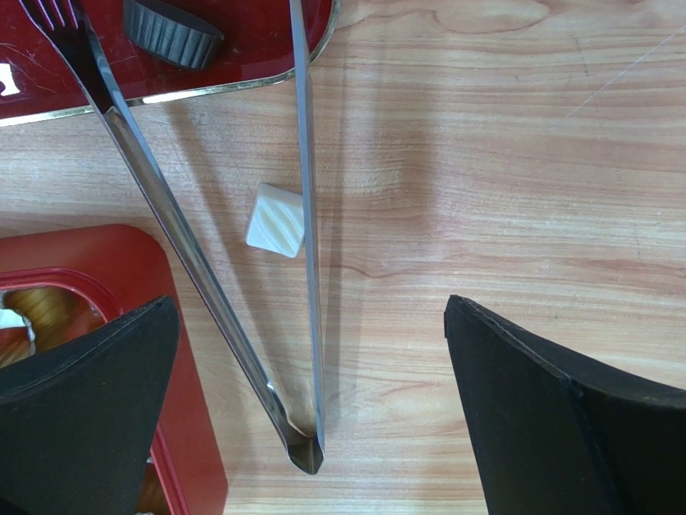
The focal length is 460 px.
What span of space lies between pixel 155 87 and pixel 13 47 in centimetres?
6.0

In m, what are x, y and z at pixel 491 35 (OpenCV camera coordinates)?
(0.058, -0.088, 0.185)

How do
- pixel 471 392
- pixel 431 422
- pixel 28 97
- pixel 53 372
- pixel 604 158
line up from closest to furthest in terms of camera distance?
pixel 53 372
pixel 471 392
pixel 28 97
pixel 604 158
pixel 431 422

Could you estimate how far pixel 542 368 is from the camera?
0.089 m

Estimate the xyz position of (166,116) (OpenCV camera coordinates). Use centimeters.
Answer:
(-7.5, -6.0, 19.0)

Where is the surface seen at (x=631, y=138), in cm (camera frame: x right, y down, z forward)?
(12.2, -5.0, 20.2)

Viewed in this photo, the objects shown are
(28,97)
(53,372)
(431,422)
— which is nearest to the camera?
(53,372)

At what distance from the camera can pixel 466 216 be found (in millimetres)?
212

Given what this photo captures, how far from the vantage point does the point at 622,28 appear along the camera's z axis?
186 millimetres

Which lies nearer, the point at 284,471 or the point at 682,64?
the point at 682,64

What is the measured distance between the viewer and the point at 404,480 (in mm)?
269

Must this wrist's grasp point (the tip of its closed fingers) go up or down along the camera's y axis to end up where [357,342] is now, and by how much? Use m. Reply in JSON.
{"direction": "down", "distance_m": 0.026}

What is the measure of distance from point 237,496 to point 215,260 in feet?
0.497

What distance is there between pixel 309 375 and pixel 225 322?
55 mm

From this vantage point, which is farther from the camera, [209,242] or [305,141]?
[209,242]

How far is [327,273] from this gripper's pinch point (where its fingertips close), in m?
0.071

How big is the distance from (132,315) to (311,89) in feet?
0.374

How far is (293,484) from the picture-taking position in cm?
26.8

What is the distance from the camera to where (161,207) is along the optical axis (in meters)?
0.184

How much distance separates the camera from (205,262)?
0.208m

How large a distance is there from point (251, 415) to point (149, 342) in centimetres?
14.2

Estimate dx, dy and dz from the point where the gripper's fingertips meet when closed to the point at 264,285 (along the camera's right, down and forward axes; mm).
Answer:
(-27, -3, 71)

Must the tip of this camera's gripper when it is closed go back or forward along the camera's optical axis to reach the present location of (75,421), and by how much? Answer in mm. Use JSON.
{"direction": "back", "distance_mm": 66}

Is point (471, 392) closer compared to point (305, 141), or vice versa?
point (471, 392)

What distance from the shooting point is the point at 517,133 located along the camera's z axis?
200 mm

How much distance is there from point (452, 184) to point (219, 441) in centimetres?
18.6

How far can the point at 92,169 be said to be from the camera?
0.197 metres
